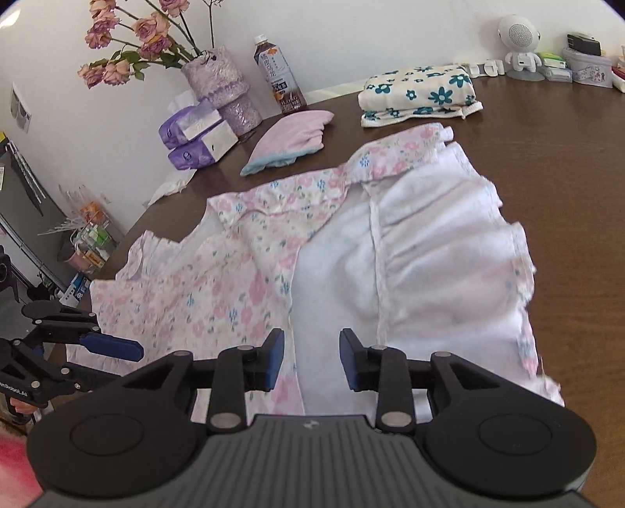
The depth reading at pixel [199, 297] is 26.8 centimetres.
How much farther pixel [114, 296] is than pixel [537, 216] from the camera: 15.0 centimetres.
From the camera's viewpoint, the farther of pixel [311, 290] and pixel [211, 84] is pixel [211, 84].
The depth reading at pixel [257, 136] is 60.2 centimetres.
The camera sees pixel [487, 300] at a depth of 13.7 centimetres.
